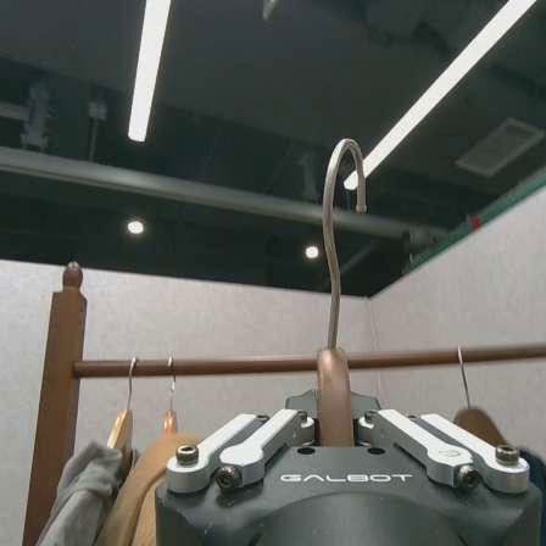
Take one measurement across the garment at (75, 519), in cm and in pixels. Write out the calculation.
Real size ≈ 4.7 cm
Edge pixels: (51, 510), (98, 529)
Apparent size = √((98 − 51)² + (529 − 510)²) = 51 px
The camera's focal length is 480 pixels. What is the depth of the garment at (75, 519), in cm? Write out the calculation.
Distance from the camera = focal length × real size ÷ apparent size = 480 × 4.7 ÷ 51 = 44.2 cm
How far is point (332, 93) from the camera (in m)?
3.445
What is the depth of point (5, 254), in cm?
491.0
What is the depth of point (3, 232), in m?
5.093
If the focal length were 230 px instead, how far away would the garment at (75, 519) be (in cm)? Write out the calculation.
Distance from the camera = focal length × real size ÷ apparent size = 230 × 4.7 ÷ 51 = 21.2 cm
